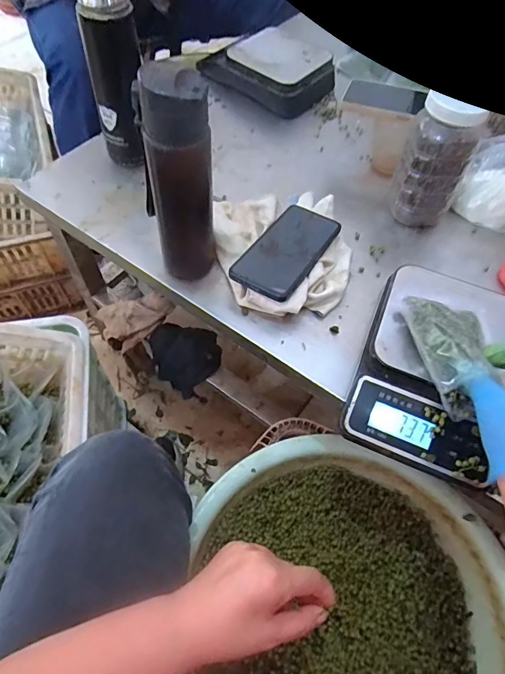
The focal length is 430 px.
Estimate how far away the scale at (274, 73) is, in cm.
77.4
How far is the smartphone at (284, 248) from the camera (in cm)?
53.4
